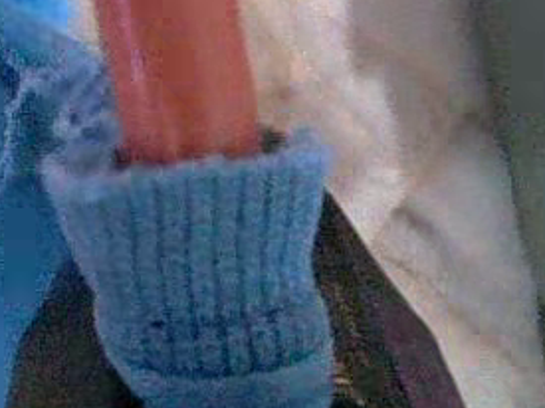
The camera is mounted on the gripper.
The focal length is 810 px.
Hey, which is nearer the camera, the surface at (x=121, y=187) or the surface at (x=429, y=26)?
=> The surface at (x=121, y=187) is nearer.
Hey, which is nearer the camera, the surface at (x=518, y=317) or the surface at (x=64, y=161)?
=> The surface at (x=64, y=161) is nearer.
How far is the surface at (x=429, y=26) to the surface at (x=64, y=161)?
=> Just about 90.2 cm.
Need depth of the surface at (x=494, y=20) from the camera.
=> Depth: 88.1 cm.
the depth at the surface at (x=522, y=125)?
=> Its depth is about 85.6 cm.
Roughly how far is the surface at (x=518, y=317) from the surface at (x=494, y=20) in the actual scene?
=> 31.3 cm or so.
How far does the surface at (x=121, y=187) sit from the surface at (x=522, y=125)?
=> Looks like 84.6 cm.
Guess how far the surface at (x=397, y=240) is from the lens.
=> Around 86.0 cm.
